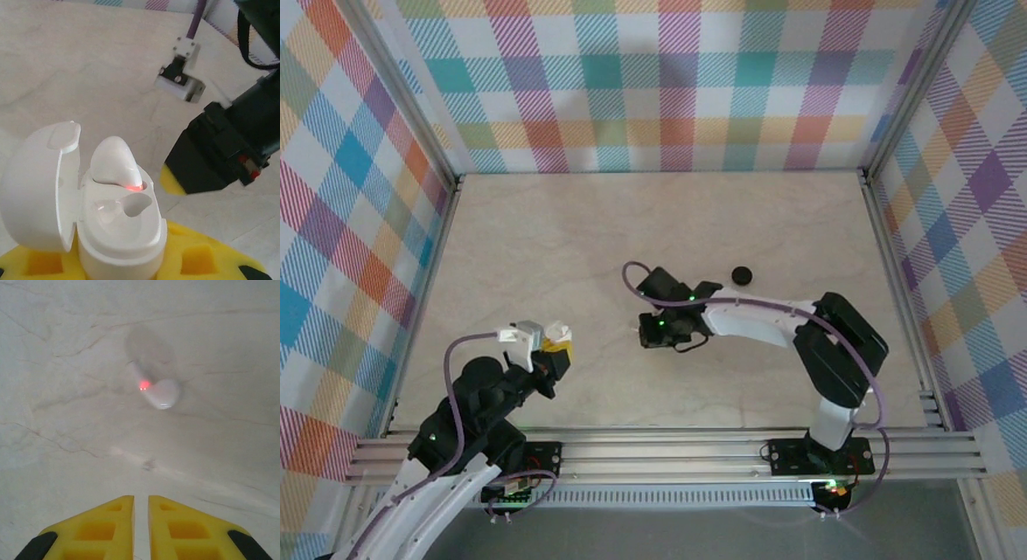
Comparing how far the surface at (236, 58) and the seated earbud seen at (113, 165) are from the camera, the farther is the surface at (236, 58).
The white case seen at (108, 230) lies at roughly 63 mm from the camera.
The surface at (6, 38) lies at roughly 443 mm from the camera.
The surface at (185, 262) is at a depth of 70 mm.
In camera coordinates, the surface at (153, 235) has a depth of 63 mm.
